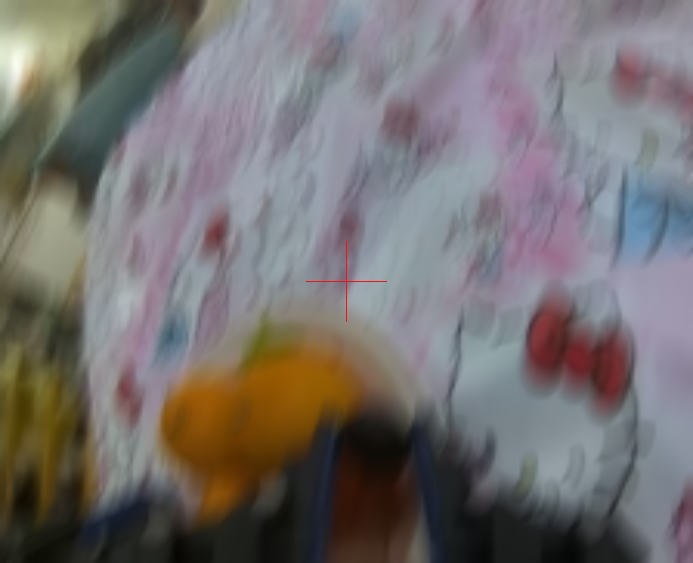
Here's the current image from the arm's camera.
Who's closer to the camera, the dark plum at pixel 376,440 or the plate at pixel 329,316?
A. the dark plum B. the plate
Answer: A. the dark plum
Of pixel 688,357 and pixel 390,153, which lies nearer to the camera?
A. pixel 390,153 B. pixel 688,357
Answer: B. pixel 688,357
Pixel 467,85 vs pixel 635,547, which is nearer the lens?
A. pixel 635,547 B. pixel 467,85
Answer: A. pixel 635,547
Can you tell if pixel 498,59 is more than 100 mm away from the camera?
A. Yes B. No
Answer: A. Yes
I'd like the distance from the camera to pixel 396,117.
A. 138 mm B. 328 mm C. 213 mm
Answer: C. 213 mm
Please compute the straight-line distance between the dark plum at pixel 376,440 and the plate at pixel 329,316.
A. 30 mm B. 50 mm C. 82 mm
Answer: C. 82 mm
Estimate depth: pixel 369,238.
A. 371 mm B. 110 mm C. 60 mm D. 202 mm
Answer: D. 202 mm
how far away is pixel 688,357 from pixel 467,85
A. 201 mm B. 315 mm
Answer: A. 201 mm
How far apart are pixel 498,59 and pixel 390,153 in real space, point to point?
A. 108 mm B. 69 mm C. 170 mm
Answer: A. 108 mm
